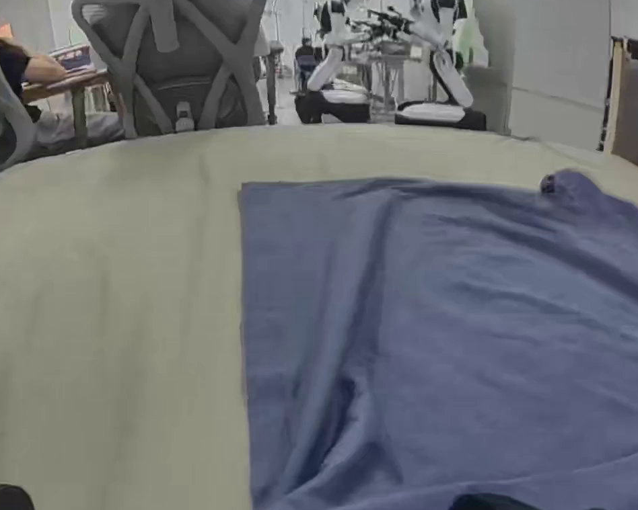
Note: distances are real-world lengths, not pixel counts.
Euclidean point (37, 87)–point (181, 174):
99.9 centimetres
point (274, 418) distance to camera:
18.7 centimetres
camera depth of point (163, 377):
20.6 centimetres
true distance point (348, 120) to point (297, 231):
347.1 centimetres
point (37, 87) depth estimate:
104.1 centimetres
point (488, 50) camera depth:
303.6 centimetres
